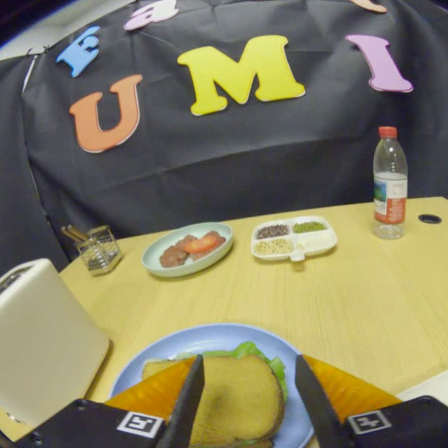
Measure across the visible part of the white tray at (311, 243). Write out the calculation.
Physical size ≈ 16.3 cm
Edges: (250, 246), (335, 233)
Size in the image = √((335 − 250)² + (246 − 233)²) = 86 px
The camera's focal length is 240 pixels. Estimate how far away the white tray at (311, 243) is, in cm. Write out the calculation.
Depth = focal length × physical size ÷ size in the image = 240 × 16.3 ÷ 86 = 45.5 cm
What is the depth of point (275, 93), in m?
0.570
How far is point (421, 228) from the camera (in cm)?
42.6
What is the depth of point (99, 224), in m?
0.781
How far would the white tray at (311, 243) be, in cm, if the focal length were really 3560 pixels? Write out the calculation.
Depth = focal length × physical size ÷ size in the image = 3560 × 16.3 ÷ 86 = 674.7 cm
